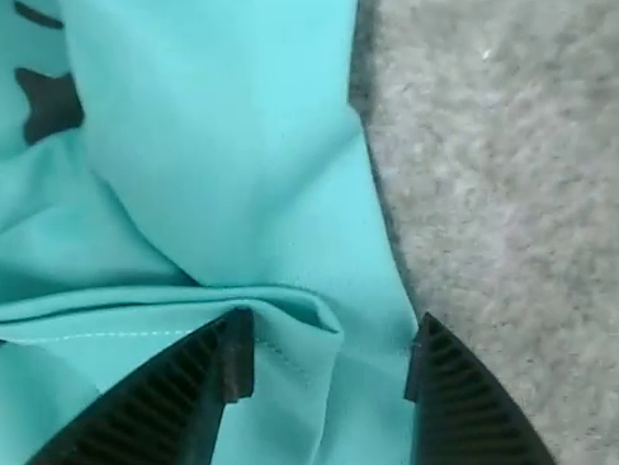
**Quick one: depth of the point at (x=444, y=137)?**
About 11.9 cm

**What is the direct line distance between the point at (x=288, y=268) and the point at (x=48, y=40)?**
About 6.6 cm

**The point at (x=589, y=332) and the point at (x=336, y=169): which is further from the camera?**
The point at (x=589, y=332)

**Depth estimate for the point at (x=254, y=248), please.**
About 12.5 cm

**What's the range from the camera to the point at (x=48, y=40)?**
About 11.0 cm

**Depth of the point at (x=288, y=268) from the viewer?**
About 12.6 cm

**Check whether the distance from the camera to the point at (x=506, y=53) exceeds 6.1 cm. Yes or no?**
Yes

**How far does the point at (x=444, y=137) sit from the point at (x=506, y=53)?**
About 1.9 cm

